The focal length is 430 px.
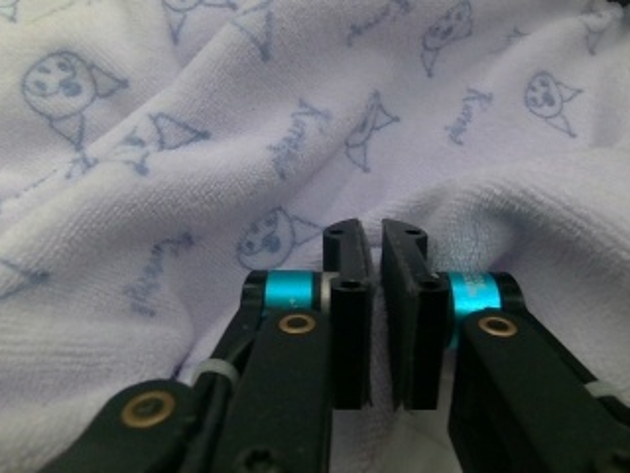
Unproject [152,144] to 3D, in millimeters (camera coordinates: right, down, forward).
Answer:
(-47, -27, 125)

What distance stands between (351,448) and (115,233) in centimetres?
7.5

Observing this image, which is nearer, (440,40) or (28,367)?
(28,367)

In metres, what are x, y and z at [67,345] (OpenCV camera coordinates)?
(-0.055, 0.024, 0.096)

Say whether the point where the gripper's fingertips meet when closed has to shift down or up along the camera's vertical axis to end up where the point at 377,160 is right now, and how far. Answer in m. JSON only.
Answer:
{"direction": "up", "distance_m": 0.033}

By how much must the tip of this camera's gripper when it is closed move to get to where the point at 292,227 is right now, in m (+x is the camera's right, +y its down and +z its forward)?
(-0.021, -0.009, 0.019)

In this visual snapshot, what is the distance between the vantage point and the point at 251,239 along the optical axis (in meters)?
0.127

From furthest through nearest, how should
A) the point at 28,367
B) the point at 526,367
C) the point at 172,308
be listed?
1. the point at 172,308
2. the point at 28,367
3. the point at 526,367

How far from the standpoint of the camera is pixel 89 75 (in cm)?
14.8

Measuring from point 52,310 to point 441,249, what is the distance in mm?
95

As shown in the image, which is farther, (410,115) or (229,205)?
(410,115)

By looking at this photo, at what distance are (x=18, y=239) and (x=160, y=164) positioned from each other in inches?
1.45

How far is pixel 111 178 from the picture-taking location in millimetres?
107

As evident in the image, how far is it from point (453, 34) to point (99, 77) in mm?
134

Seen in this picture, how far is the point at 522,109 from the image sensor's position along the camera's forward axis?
0.528ft

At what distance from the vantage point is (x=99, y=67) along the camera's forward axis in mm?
150

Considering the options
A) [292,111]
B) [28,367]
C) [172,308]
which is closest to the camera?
[28,367]

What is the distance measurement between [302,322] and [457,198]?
0.057 metres

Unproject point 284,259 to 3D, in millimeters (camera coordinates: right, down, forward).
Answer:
(-9, 7, 127)

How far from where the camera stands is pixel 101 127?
14.2 cm

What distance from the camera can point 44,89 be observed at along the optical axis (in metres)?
0.141

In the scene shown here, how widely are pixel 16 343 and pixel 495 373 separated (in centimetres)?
9.6

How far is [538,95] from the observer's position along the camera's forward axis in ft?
0.536

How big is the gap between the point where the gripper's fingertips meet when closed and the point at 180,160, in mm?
58

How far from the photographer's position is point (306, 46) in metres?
0.149

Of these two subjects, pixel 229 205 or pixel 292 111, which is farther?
pixel 292 111

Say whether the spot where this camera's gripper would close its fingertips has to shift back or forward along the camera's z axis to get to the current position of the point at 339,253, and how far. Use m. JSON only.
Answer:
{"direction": "back", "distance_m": 0.018}
